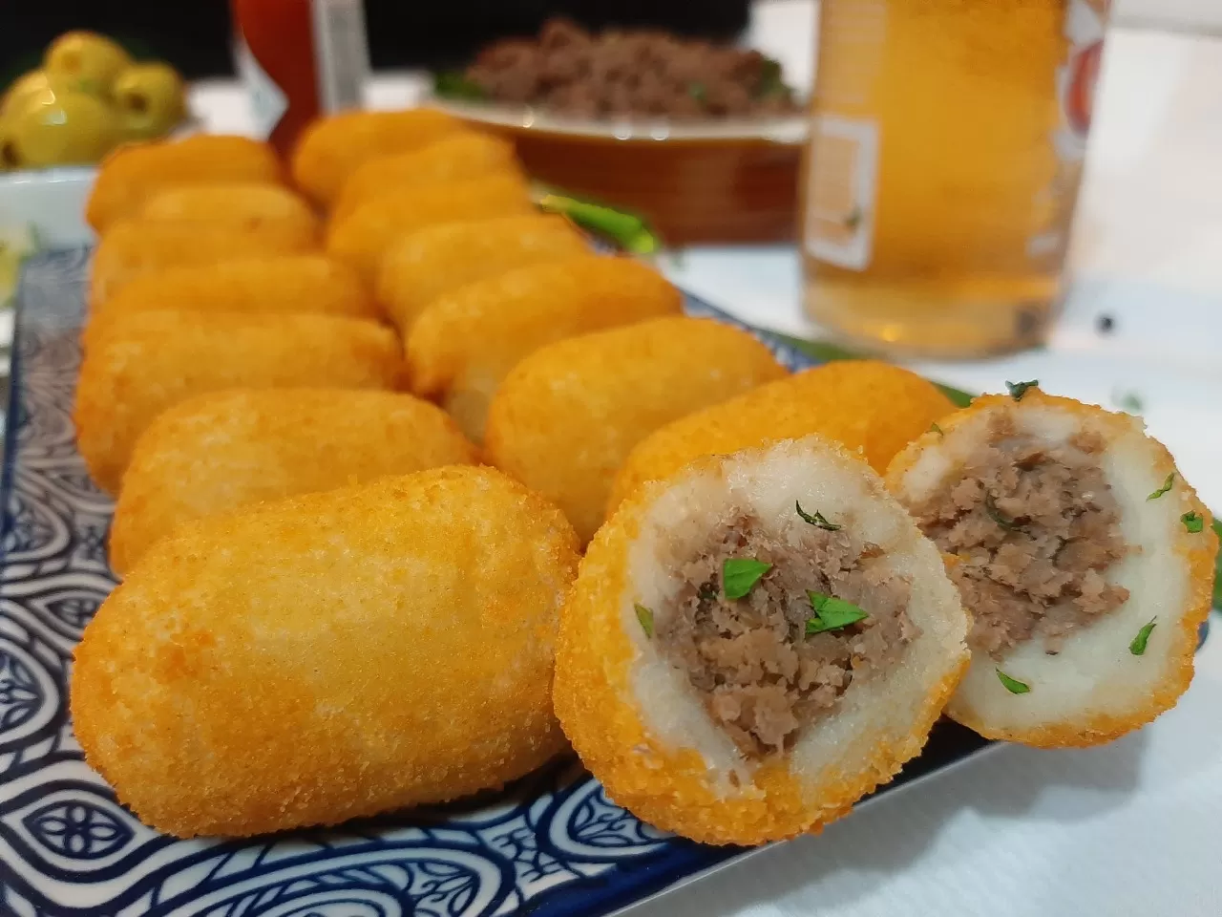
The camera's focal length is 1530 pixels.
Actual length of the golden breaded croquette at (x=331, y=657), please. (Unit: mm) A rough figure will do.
Approximately 68 millimeters.

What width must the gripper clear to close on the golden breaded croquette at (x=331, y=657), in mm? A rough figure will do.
Approximately 42 millimeters.

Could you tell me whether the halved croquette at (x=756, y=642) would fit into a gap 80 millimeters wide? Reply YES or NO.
YES.

